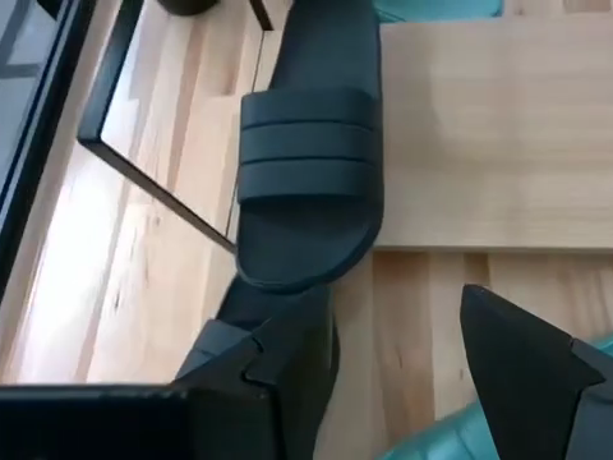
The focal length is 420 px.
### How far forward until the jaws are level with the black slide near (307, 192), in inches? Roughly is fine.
6 in.

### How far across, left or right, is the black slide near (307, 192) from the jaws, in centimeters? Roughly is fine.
5 cm to the left.

